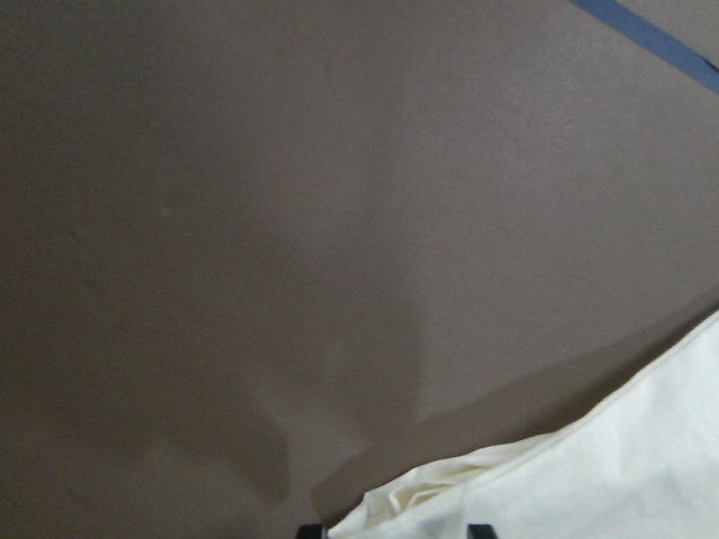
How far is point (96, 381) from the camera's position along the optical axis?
0.160 metres

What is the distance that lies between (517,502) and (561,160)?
122mm

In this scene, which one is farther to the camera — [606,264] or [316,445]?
[606,264]

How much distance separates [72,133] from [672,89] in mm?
212

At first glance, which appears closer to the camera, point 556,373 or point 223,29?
point 223,29

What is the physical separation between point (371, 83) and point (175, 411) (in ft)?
0.409

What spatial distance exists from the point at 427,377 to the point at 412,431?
0.063 feet

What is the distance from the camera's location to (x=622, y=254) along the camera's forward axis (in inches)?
7.68

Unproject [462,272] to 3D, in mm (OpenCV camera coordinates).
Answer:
(36, 0, 183)

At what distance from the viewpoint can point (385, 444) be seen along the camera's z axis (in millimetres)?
178

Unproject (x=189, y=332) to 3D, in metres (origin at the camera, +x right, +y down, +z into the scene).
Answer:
(-0.054, 0.019, 0.165)

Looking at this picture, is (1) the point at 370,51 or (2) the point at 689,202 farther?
(2) the point at 689,202

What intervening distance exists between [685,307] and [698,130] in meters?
0.068

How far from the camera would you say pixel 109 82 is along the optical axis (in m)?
0.160

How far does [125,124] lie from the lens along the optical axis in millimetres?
161

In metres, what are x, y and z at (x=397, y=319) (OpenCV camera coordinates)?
(0.013, 0.016, 0.179)

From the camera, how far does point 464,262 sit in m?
0.183

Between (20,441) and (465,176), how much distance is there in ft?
0.540

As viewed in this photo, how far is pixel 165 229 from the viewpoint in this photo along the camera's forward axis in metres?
0.164

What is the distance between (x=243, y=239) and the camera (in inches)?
6.63

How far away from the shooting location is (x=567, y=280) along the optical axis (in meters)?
0.191
